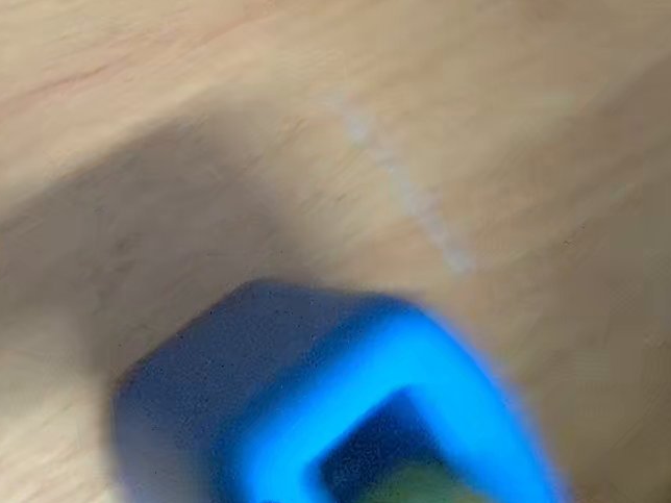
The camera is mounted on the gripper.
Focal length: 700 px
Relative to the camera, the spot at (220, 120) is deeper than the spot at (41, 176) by one inch.
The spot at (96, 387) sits five inches from the camera.
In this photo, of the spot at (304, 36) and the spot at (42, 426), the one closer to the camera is the spot at (42, 426).
